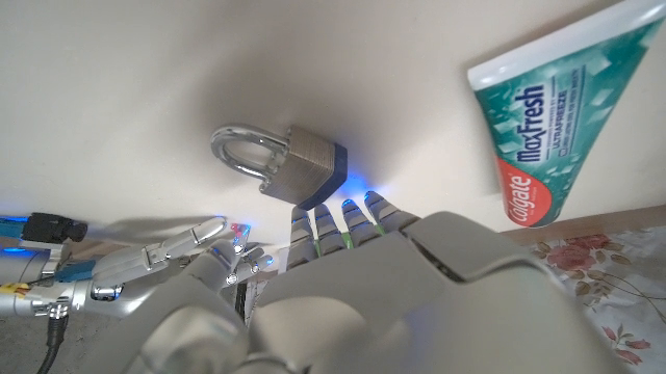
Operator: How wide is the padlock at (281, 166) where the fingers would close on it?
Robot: About 0.040 metres.
